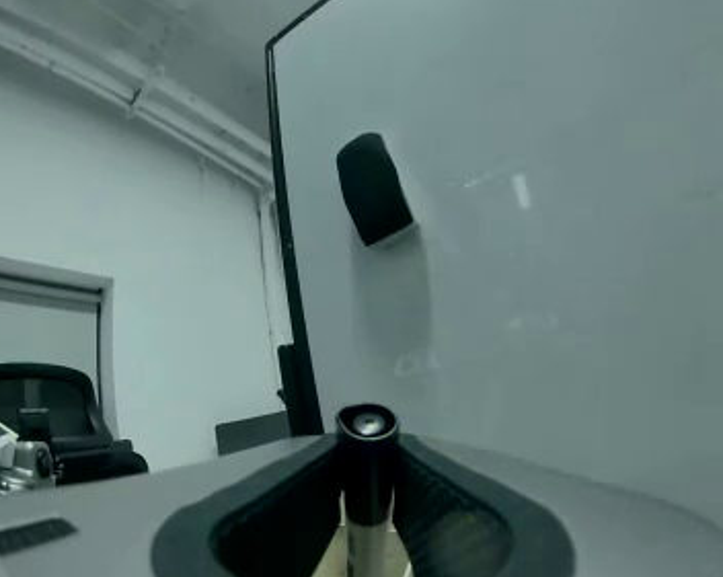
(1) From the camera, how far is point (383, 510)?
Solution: 9.6 cm
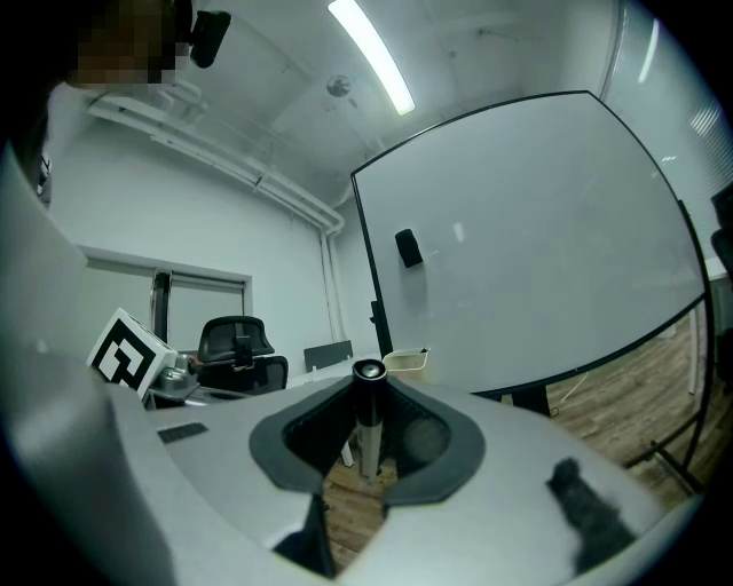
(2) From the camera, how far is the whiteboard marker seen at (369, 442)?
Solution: 9.9 cm
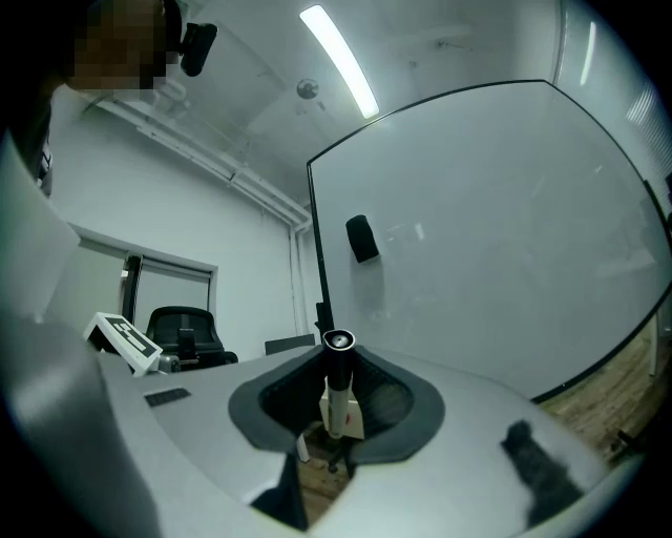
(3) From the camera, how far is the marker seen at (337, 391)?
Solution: 9.8 cm
